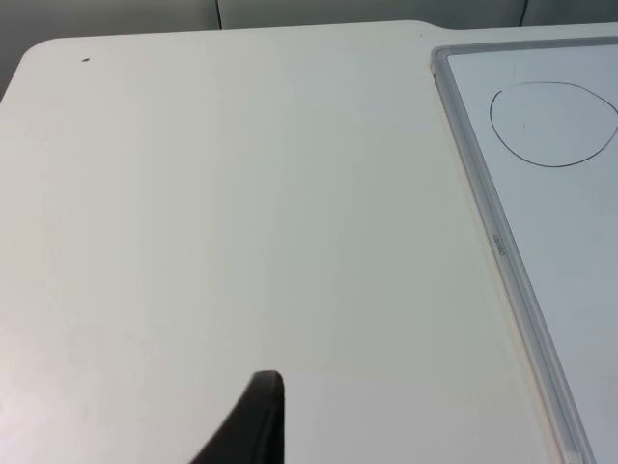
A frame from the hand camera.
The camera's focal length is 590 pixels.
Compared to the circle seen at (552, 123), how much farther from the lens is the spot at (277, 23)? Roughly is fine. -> 211 mm.
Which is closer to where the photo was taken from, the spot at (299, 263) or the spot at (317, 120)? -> The spot at (299, 263).
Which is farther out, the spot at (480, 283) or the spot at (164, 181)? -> The spot at (164, 181).
